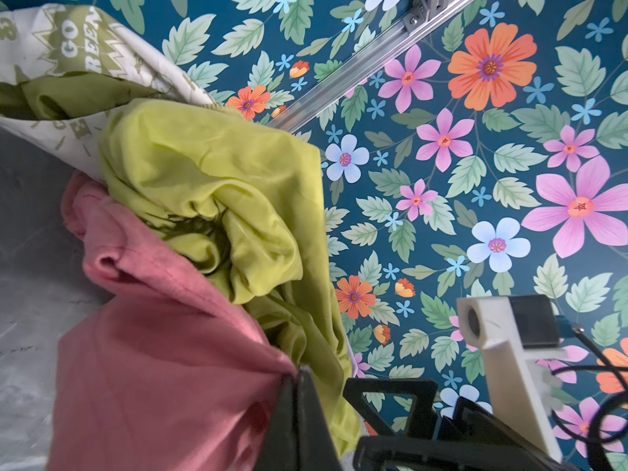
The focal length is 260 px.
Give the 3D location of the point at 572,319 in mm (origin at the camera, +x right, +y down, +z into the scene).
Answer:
(418, 127, 448)

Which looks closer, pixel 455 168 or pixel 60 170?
pixel 60 170

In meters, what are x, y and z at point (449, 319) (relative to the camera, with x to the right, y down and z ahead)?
(0.256, 0.150, 0.512)

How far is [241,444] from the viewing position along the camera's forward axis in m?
0.10

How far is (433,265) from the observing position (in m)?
0.51

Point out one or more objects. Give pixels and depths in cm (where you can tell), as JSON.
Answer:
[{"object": "pink cloth", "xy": [166, 366]}, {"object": "cream patterned cloth", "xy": [40, 45], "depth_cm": 15.1}]

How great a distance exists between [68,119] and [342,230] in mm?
453

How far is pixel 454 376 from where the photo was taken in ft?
1.71

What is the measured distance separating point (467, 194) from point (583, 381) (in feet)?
1.11

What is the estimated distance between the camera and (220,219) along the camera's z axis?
175mm

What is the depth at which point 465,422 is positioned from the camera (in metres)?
0.20

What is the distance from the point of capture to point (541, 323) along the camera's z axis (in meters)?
0.17

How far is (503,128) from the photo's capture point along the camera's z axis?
0.45 meters

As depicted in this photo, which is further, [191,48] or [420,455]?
[191,48]

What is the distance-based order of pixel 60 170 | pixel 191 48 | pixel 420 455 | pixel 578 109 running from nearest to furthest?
pixel 420 455
pixel 60 170
pixel 191 48
pixel 578 109

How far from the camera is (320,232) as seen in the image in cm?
22.2

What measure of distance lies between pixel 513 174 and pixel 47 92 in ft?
1.88

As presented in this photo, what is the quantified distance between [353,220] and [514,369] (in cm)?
39.4
